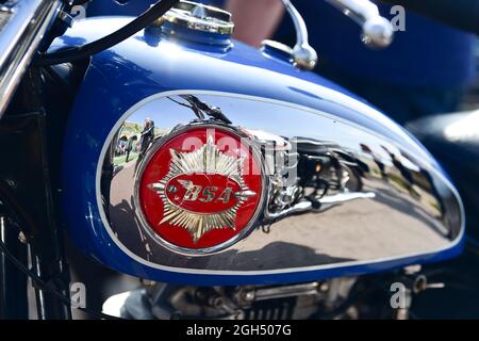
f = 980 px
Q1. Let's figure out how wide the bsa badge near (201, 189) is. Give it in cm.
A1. 12.7 centimeters

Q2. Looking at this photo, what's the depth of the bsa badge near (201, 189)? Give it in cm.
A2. 95.8 centimeters

